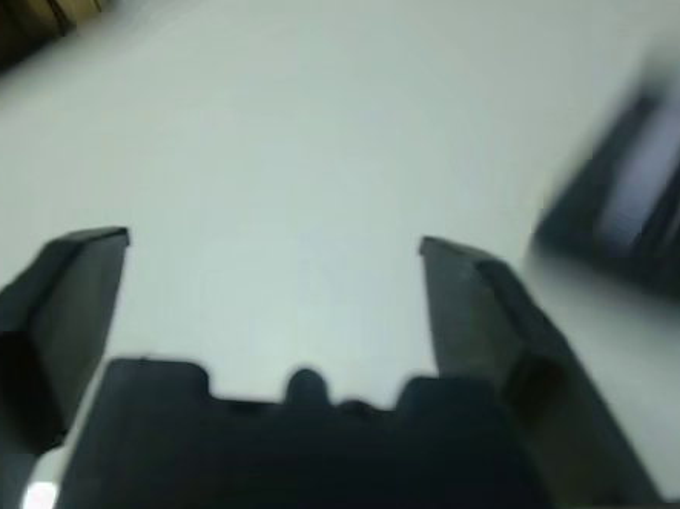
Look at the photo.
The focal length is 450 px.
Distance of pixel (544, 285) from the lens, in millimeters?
Roughly 191 mm.
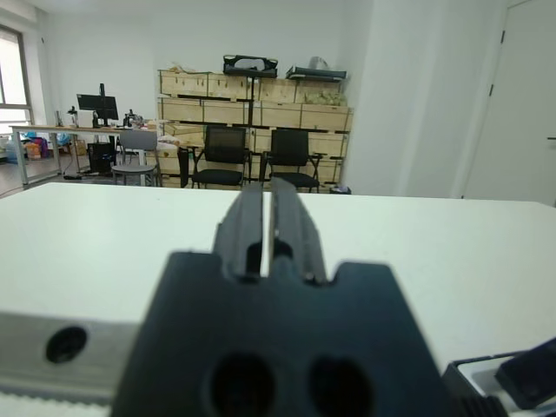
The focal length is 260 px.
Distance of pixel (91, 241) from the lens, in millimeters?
Roughly 362 mm.
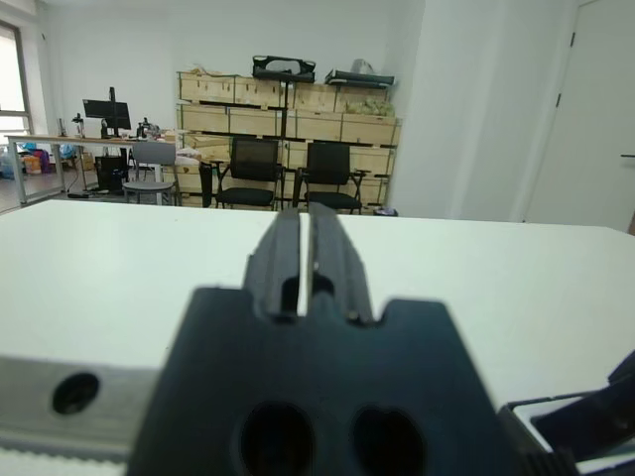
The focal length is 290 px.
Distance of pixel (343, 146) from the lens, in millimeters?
Roughly 2653 mm.
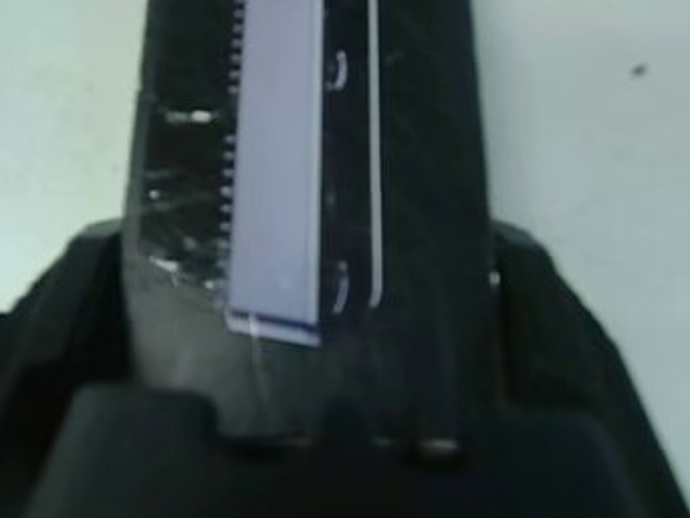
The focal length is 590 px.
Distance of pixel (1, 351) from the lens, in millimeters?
Roughly 81 mm.
